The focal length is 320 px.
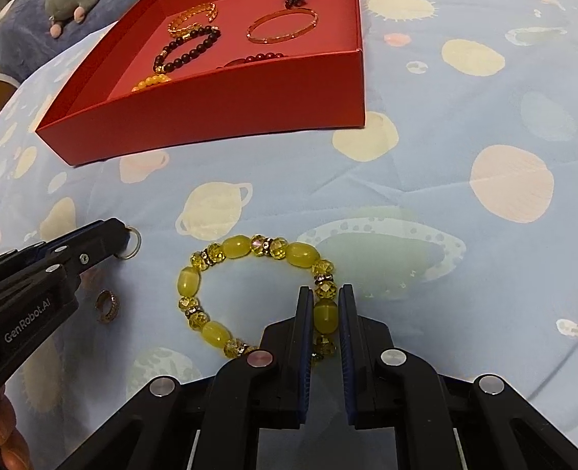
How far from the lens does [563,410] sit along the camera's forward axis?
78 millimetres

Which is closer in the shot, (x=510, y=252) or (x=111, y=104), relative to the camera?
(x=510, y=252)

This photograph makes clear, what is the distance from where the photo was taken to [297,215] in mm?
148

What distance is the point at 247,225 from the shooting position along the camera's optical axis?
0.500 ft

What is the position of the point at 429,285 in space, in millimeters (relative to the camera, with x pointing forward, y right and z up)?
(119, 57, -21)

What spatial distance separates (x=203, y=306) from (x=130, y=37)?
0.302m

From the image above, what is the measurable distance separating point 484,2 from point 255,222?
0.940 feet

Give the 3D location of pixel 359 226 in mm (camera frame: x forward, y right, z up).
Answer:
(138, 31, 4)

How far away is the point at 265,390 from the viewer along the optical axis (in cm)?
7.1

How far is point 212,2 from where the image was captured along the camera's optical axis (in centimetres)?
29.1

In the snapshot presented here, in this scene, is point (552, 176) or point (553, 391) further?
point (552, 176)

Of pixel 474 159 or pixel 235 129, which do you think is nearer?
pixel 474 159

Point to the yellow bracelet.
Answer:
[243, 293]

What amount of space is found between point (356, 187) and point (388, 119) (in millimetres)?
47

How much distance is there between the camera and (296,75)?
13.1cm

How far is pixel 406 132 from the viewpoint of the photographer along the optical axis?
152mm

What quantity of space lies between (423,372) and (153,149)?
7.88 inches

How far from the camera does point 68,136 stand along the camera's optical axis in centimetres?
18.2
